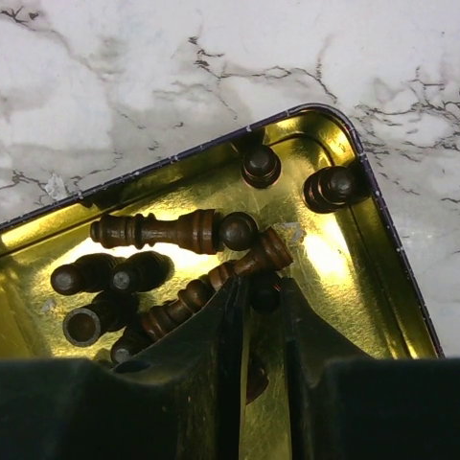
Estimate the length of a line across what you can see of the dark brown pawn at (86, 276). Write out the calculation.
Physical size: about 1.4 cm
Edge pixels: (84, 255), (88, 291)
Size in pixels = sqrt((88 - 84)^2 + (291 - 255)^2) = 36 px
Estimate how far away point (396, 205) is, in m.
0.175
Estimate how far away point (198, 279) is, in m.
0.160
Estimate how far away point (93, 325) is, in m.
0.141
